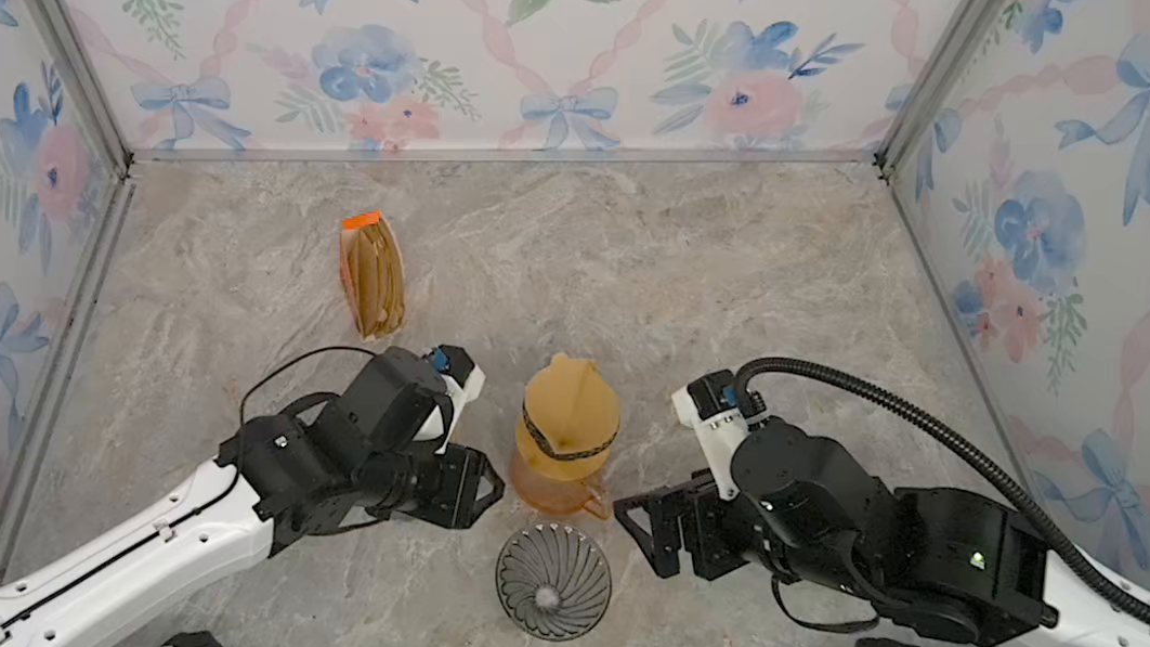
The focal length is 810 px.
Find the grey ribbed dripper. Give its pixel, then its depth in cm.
(552, 582), 82.5 cm
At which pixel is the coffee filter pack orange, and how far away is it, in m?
(369, 258), 1.016 m
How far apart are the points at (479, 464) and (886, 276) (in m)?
0.722
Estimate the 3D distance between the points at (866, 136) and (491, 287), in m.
0.667
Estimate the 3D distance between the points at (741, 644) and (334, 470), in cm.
51.2
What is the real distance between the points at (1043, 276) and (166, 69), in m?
1.174
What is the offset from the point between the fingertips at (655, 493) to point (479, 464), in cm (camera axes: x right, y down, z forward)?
-15.6, -3.2, -2.2
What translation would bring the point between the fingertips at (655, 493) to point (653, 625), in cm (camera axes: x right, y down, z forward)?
2.4, 16.8, 10.8
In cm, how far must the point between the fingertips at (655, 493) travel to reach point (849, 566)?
22.7
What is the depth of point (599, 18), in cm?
111.1
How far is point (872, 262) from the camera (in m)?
1.128
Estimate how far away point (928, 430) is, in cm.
47.2
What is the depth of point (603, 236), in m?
1.154
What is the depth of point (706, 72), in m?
1.180
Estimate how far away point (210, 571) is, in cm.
50.5
